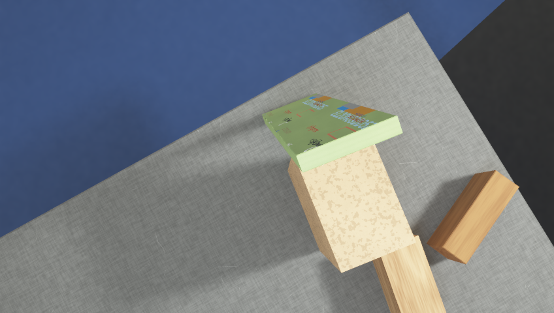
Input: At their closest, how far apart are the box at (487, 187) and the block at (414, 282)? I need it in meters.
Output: 0.02 m
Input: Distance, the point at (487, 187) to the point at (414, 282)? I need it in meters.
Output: 0.12 m
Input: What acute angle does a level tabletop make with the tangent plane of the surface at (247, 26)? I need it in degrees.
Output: 0 deg
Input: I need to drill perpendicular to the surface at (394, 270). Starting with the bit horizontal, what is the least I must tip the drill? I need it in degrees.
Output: 90 deg
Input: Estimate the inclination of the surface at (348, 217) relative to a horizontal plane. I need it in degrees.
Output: 0 deg
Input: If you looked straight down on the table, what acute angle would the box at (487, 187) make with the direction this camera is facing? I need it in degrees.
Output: 37 deg
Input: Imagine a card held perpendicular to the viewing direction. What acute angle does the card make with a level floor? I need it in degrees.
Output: 6 deg
